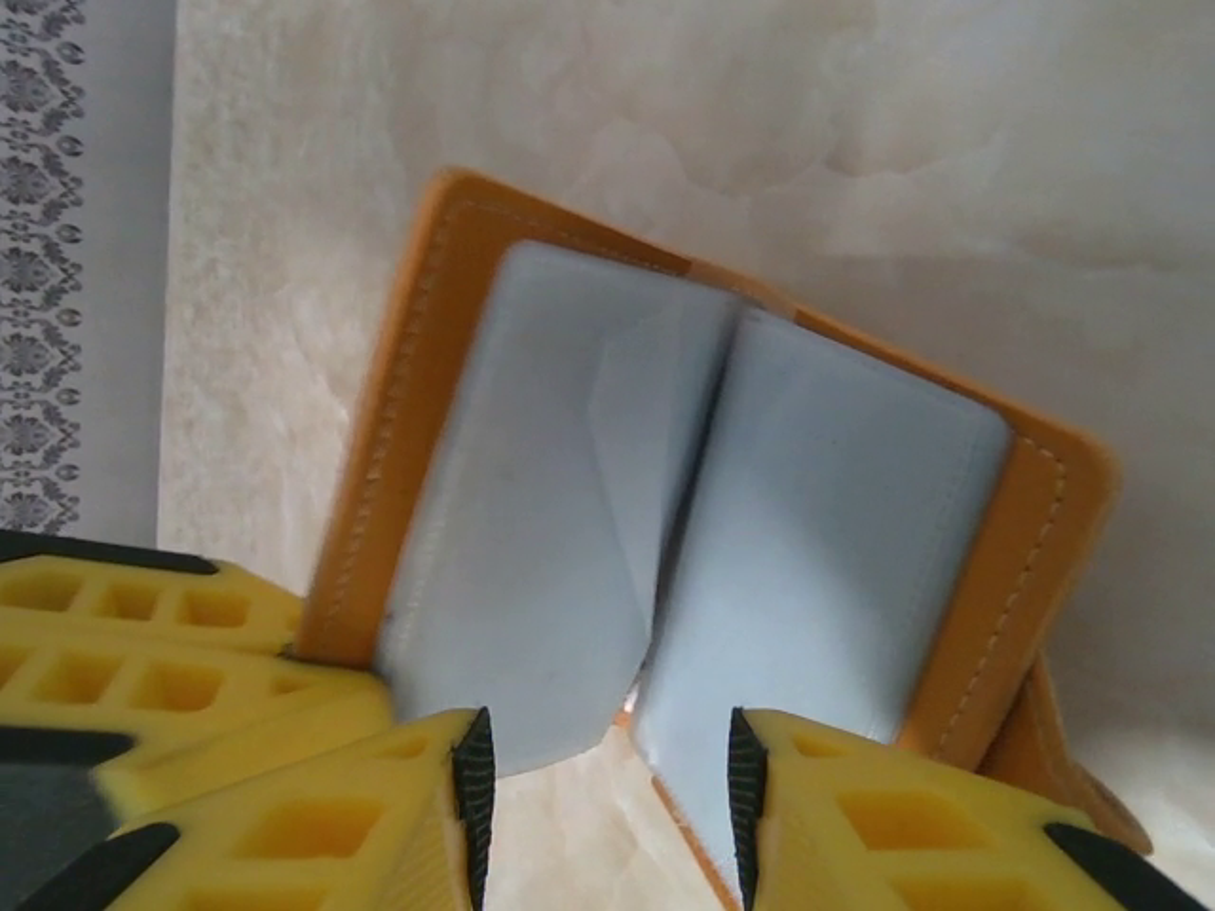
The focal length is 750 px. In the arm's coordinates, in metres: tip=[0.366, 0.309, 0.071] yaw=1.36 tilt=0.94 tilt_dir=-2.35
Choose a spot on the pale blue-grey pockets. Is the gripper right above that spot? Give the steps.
Pale blue-grey pockets: at (836, 532)
Spot straight below the gripper: (768, 693)
Error right in the picture ≈ 0.014 m
Error up in the picture ≈ 0.025 m
Picture right, in the arm's axes = (cos(yaw), sin(yaw)) = (cos(1.36), sin(1.36)) = (0.209, 0.978)
Picture up, in the arm's axes = (-sin(yaw), cos(yaw)) = (-0.978, 0.209)
Move = error right × picture right + error up × picture up = 0.014 × (0.209, 0.978) + 0.025 × (-0.978, 0.209) = (-0.022, 0.019) m
New position = tip + move = (0.366, 0.309) + (-0.022, 0.019) = (0.344, 0.328) m
Distance to move = √((-0.022)² + 0.019²) = 0.029 m
Lined up (within 0.02 m)? 0.029 ≥ 0.02, so no
